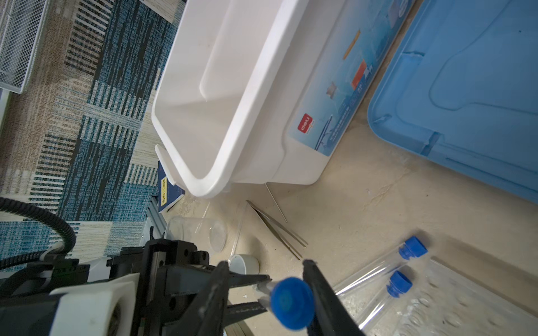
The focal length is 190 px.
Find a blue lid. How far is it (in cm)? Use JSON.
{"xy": [292, 296], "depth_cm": 7.1}
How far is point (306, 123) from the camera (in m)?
0.18
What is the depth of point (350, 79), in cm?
19.6
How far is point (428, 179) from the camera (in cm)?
18.6
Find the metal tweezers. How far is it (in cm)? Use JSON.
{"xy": [268, 219], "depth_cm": 31.7}
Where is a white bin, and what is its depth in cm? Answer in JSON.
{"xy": [245, 54], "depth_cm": 31.4}
